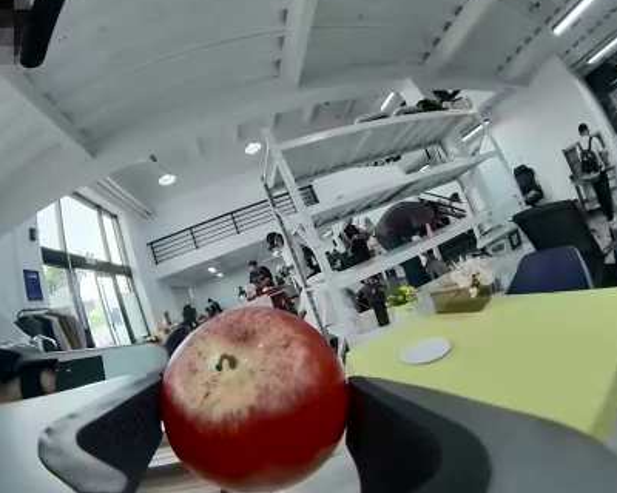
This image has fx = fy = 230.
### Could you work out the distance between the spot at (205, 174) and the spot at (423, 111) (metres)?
About 6.14 m.

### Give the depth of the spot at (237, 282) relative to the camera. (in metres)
About 6.92 m.

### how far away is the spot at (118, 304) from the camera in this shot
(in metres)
About 4.13 m.

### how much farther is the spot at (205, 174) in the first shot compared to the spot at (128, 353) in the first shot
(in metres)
About 6.39 m.

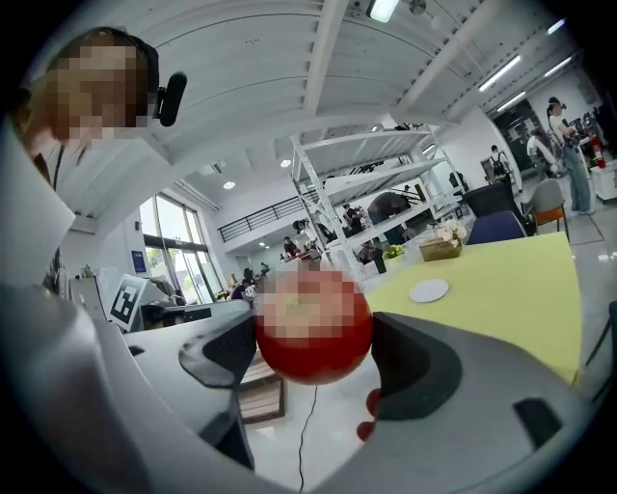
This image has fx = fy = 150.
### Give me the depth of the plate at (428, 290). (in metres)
About 0.48 m.

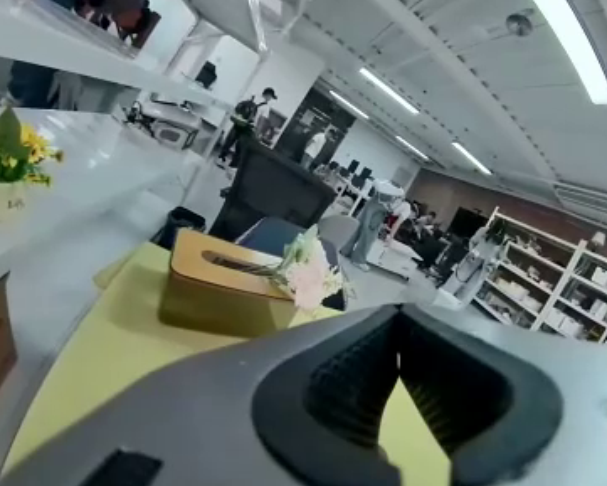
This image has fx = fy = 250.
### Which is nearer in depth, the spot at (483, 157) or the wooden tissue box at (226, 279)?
The wooden tissue box at (226, 279).

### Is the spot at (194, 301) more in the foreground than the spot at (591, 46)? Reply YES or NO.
YES.

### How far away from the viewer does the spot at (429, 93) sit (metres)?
About 3.30 m.

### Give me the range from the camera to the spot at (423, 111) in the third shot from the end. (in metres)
About 2.04 m.

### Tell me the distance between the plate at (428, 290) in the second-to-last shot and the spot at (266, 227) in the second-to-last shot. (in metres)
About 6.48 m.

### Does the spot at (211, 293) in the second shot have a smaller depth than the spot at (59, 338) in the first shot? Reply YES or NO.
NO.

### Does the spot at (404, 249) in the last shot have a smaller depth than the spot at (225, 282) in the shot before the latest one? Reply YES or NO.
YES.

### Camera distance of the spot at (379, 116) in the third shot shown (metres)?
About 4.08 m.

